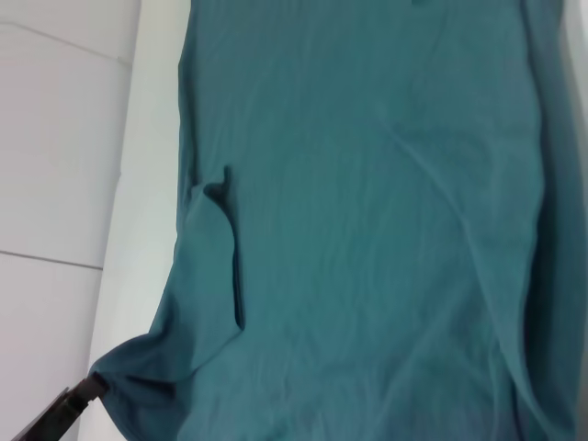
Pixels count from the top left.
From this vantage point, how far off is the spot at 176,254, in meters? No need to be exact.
0.57
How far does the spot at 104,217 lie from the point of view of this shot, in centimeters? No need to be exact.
96
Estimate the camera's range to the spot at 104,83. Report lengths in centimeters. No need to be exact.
101
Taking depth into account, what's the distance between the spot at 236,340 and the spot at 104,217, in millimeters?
604
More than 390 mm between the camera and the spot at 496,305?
No
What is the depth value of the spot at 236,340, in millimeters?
435
